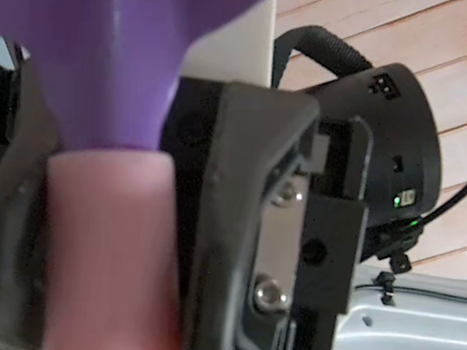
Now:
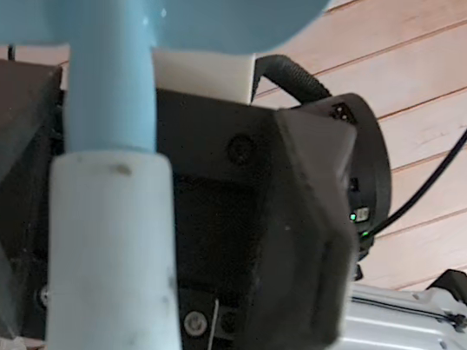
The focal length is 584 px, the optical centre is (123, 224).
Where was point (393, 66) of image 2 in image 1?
[459, 78]
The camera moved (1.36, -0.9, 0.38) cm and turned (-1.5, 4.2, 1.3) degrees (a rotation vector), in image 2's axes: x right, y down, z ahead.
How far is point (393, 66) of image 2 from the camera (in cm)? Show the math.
Match in image 1: (459, 78)
Lens distortion: small, but non-square pixels can throw off triangulation
Depth by eye ≈ 70.6 cm
